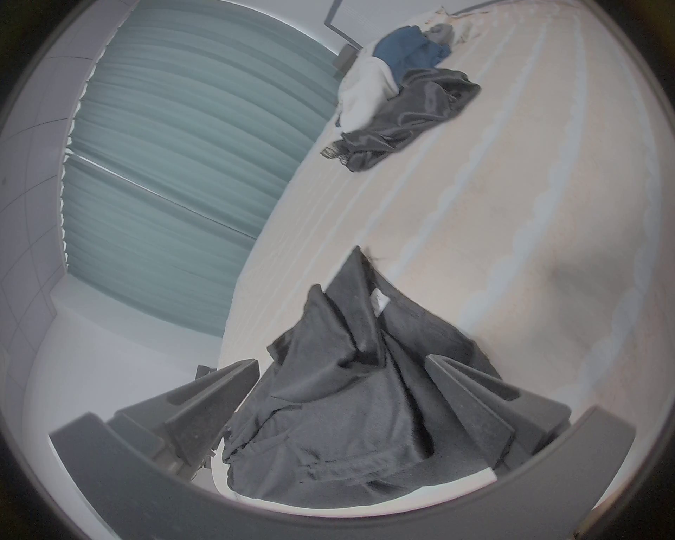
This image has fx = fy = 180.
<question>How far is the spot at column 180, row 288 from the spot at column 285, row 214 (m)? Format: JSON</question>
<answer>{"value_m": 1.816}</answer>
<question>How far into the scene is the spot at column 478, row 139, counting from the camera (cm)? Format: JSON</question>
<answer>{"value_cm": 12.5}</answer>
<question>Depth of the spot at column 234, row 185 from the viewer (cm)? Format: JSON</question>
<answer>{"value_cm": 129.3}</answer>
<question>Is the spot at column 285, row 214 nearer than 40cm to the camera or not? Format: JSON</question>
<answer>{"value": false}</answer>
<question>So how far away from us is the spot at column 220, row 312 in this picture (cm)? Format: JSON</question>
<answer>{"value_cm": 199.1}</answer>
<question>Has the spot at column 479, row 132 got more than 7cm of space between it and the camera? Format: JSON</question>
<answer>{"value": true}</answer>
